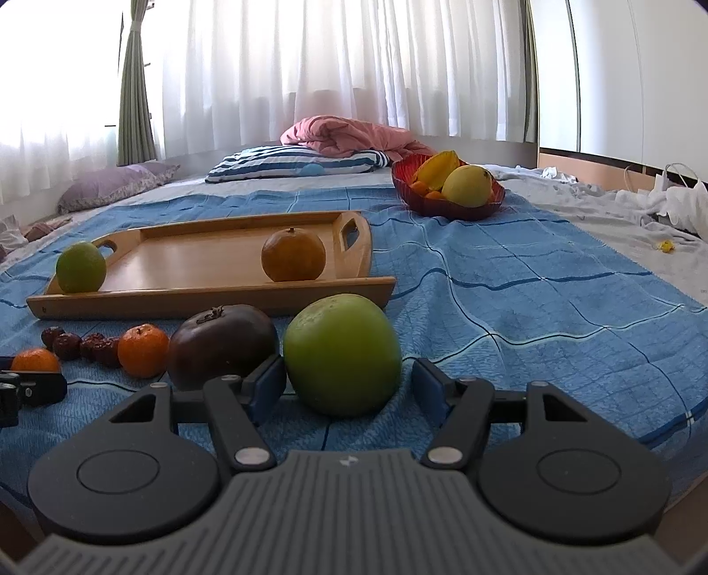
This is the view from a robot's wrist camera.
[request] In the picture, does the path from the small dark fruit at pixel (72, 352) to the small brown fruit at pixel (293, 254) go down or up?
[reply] Up.
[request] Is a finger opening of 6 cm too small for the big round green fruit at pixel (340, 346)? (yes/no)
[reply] No.
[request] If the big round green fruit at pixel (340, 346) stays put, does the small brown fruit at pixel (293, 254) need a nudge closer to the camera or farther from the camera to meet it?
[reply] Closer.
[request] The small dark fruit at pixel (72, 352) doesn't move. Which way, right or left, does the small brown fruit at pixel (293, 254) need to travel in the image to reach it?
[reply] Left.
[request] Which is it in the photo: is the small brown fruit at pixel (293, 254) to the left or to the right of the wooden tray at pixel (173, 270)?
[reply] Right.
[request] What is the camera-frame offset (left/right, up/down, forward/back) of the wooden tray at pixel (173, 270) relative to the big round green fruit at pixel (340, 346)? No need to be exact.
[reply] Left: 19 cm; up: 4 cm; forward: 21 cm.
